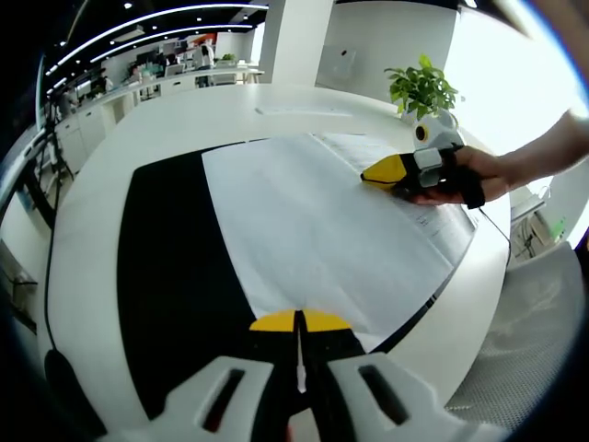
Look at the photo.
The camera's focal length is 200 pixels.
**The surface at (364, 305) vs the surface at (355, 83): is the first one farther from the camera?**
No

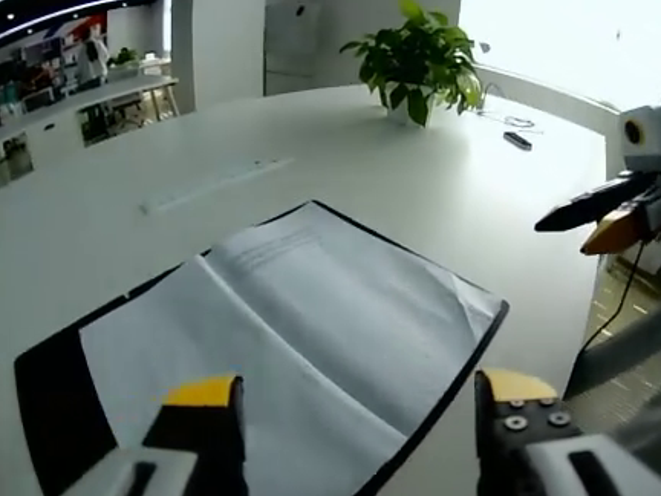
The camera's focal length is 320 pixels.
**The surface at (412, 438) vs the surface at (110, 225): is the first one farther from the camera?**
No

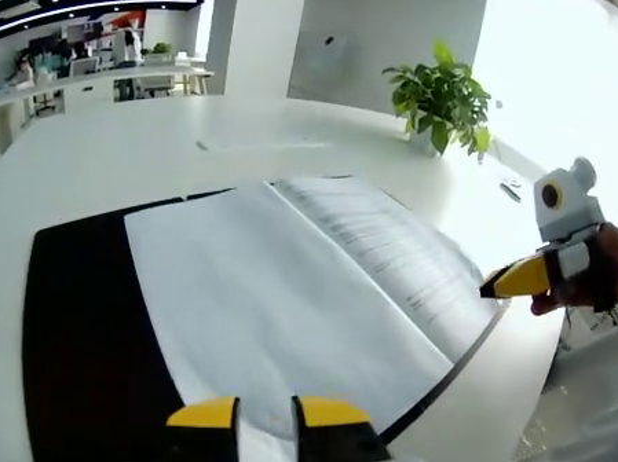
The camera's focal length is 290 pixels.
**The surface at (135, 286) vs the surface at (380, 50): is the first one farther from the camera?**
No

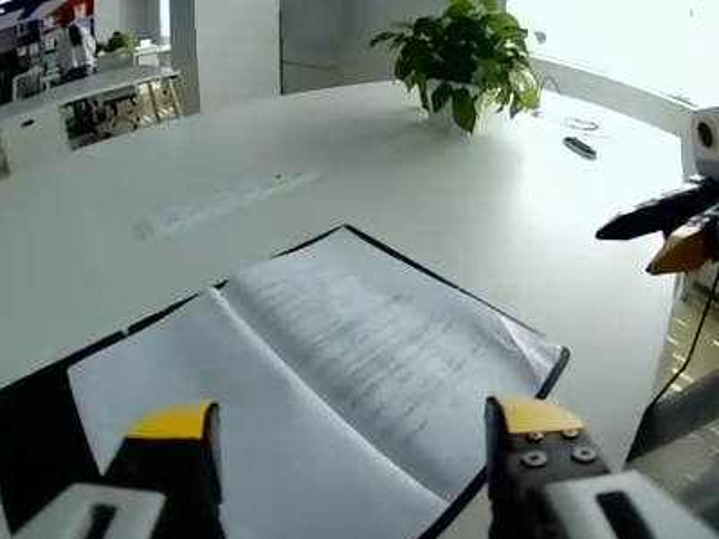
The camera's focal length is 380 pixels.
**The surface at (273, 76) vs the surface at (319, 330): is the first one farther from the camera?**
Yes

